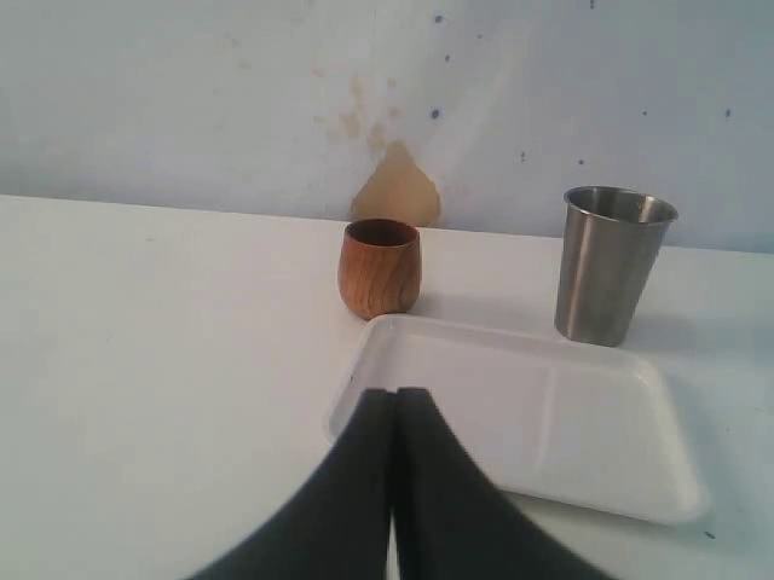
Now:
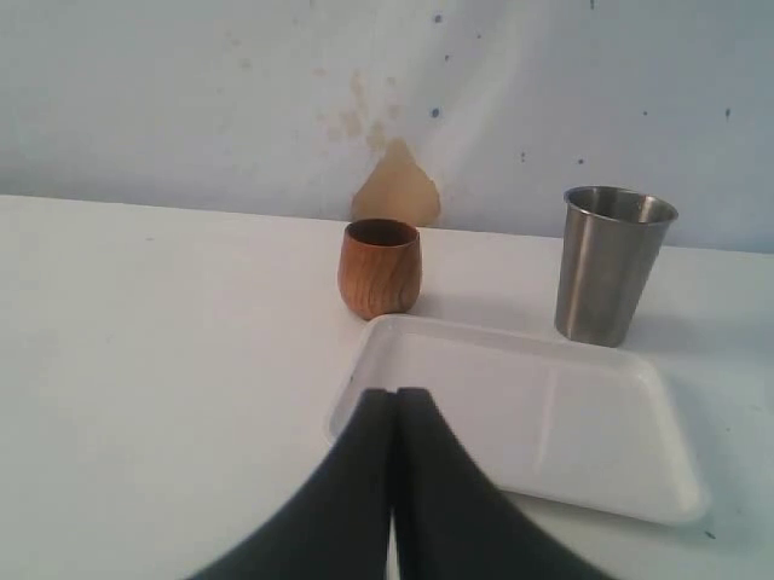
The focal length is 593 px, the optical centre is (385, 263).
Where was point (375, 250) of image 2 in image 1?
[375, 250]
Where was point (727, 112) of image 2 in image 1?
[727, 113]
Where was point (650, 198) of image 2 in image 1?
[649, 198]
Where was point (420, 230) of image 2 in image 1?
[420, 230]
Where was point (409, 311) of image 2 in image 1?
[409, 311]
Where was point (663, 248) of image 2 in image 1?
[663, 248]
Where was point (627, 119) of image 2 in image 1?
[627, 119]
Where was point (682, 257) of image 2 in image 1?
[682, 258]
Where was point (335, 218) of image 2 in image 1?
[336, 218]
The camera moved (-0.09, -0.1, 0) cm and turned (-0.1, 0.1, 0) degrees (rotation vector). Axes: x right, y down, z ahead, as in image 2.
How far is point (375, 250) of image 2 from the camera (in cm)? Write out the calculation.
In image 1: (375, 250)
Lens distortion: small
Without the rotation = (375, 250) rotated by (0.1, -0.1, 0) degrees = (374, 249)
Shift in x = 374 − 375 = -1 px, too small to triangulate
Depth by eye ≈ 49.6 cm
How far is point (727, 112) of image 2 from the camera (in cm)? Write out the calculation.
In image 1: (727, 113)
Lens distortion: small
Without the rotation = (727, 113) rotated by (0.1, -0.1, 0) degrees = (726, 112)
Shift in x = 726 − 727 = -1 px, too small to triangulate
Depth by eye ≈ 71.1 cm
